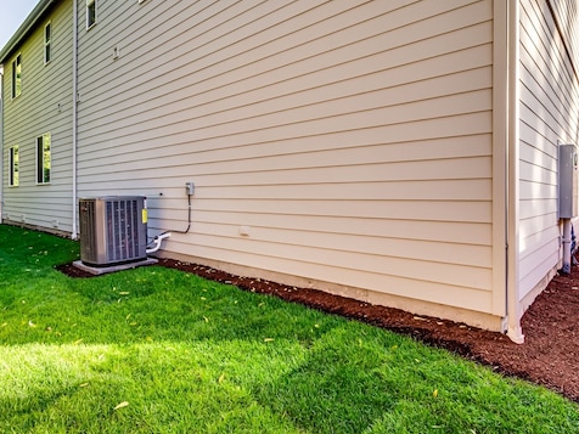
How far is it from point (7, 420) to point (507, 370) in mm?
2668

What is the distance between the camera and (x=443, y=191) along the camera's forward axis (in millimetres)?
2760

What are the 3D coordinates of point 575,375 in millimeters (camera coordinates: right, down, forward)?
(1645, 907, 2074)

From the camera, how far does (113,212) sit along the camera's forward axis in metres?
5.00

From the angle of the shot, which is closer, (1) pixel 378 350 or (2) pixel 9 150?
(1) pixel 378 350

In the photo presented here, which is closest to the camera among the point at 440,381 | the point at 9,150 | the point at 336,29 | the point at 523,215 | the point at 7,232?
the point at 440,381

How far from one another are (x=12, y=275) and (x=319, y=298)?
423 centimetres

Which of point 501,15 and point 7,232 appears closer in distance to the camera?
point 501,15

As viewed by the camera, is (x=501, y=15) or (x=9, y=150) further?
(x=9, y=150)

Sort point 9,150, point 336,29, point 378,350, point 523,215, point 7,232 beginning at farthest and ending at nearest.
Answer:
point 9,150, point 7,232, point 336,29, point 523,215, point 378,350

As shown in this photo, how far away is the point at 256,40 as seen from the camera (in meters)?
4.18

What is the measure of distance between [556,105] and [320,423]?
4774mm

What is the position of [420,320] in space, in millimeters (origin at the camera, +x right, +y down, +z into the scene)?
(1018, 803, 2830)

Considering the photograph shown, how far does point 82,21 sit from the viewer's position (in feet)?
26.2

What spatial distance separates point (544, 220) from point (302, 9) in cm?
322

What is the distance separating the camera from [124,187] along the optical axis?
6635 millimetres

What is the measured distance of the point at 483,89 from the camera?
2.55 meters

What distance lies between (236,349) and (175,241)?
10.9 feet

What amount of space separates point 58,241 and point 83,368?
262 inches

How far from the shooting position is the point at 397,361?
7.35ft

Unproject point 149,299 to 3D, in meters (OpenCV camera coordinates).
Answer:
(-1.40, 0.83, 3.70)

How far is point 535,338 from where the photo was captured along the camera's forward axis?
2535 mm

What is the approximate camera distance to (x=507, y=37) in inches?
95.7
